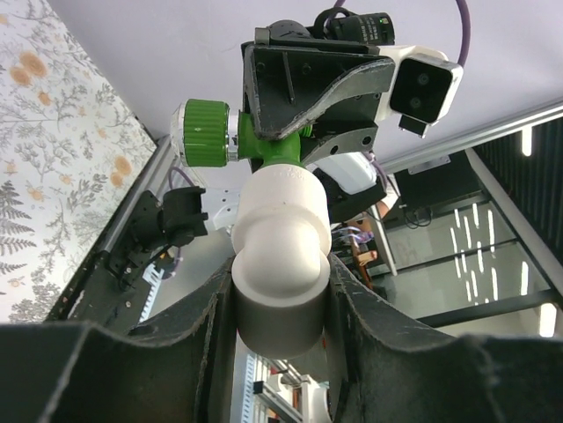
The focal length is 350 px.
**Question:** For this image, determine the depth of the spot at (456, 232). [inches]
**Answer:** 178.1 in

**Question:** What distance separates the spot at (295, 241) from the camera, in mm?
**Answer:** 109 mm

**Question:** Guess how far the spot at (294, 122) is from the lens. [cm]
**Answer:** 18.3 cm

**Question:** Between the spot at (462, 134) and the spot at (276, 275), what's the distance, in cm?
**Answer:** 86.5 cm

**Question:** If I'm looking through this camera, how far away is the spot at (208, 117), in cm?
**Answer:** 18.3 cm

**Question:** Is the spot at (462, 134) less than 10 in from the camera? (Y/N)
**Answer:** N

